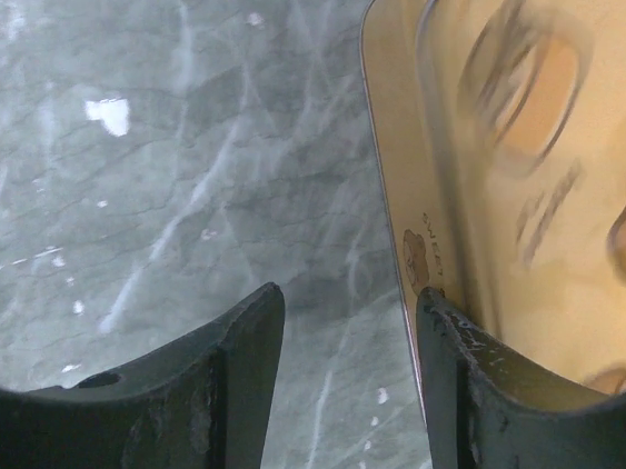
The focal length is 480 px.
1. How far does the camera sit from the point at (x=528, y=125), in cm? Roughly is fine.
Roughly 11 centimeters.
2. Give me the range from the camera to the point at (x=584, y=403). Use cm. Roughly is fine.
The depth is 6 centimeters.
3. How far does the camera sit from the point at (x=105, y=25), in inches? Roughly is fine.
Around 6 inches.
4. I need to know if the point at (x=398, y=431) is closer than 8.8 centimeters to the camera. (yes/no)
No.
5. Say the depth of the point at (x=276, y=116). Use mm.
I'd estimate 160 millimeters.
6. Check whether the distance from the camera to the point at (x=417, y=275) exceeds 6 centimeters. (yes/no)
Yes.
